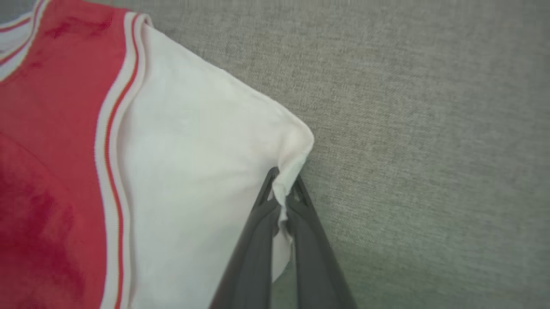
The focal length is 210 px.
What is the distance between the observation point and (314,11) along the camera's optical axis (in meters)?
0.098

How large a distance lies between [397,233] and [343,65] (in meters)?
0.078

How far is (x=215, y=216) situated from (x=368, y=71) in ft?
0.319

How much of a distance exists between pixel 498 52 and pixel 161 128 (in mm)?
158

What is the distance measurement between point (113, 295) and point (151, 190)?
6.0 centimetres

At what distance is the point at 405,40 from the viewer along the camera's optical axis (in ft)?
0.301

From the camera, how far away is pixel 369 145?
0.092m

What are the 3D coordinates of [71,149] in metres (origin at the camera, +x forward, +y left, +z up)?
(0.108, 0.108, 0.002)

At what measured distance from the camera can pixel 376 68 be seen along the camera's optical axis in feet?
0.304

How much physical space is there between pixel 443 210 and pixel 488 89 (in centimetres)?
5.6

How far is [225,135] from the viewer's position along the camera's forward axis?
10.0 cm

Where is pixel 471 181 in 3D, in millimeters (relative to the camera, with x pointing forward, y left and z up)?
(86, -83, -12)

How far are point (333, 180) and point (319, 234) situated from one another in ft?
0.110

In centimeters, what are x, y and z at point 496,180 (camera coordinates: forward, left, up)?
(8.5, -9.4, -1.1)

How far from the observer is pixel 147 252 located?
106 mm

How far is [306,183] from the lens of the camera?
0.096 m

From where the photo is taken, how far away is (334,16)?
97 millimetres

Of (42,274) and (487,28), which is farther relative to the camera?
(42,274)

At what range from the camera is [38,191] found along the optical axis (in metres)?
0.109
